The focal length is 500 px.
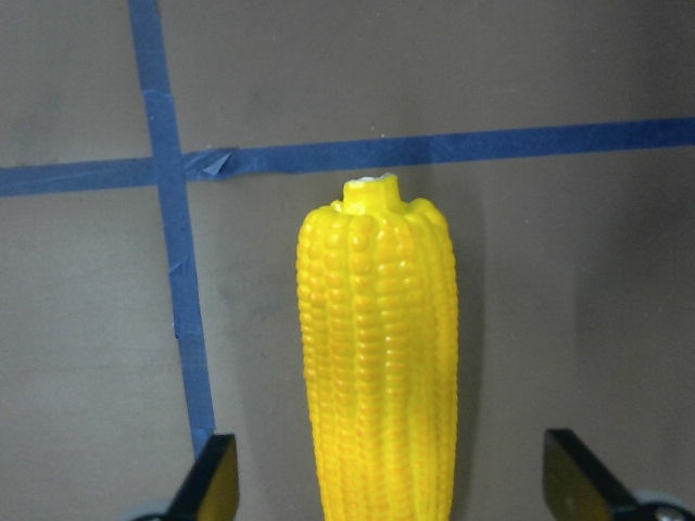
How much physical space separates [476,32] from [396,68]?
2.9cm

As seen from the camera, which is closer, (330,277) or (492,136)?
(330,277)

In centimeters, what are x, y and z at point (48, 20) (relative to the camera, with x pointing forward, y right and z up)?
(16.7, -10.0, 8.1)

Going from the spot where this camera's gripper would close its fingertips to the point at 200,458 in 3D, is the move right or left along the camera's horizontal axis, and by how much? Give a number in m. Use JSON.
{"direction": "left", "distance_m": 0.051}

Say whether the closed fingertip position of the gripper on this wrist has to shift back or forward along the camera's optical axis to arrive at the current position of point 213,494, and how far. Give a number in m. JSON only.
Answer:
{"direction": "back", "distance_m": 0.039}

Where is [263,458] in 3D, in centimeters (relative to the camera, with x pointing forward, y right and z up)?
(20.3, -3.4, -7.9)

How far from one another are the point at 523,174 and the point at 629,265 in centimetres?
5.4

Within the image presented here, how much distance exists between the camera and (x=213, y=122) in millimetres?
175

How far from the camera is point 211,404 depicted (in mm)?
198

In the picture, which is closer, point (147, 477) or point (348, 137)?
point (348, 137)

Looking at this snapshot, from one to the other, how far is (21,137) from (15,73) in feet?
0.07

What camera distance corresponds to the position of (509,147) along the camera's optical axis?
0.587 ft

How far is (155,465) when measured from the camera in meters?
0.20

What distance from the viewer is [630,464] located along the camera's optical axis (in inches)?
8.14

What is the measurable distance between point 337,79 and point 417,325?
8.8cm

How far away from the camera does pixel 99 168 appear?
0.18 meters

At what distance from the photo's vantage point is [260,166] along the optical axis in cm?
17.9

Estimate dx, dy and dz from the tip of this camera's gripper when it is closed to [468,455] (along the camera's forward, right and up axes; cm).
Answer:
(4.4, 3.6, -2.1)

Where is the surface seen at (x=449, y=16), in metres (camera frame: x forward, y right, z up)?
(0.169, 0.034, 0.083)

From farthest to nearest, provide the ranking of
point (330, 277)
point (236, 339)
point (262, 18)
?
point (236, 339) > point (262, 18) > point (330, 277)

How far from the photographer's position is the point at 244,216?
182mm

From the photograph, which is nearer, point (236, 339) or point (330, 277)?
point (330, 277)

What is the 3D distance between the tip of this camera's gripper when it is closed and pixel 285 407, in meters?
0.05

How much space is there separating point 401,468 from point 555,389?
0.264 ft

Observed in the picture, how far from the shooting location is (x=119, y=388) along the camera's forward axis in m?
0.20

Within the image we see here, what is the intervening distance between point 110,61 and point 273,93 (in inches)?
2.20

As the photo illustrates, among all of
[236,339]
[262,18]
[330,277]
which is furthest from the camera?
[236,339]
